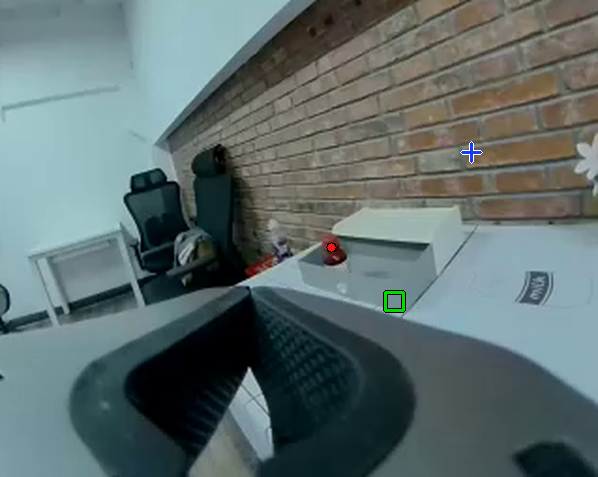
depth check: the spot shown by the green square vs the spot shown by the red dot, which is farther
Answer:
the spot shown by the red dot
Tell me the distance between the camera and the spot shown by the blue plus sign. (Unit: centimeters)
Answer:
around 58.8 centimetres
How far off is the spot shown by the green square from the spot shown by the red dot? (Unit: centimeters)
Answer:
around 15.0 centimetres
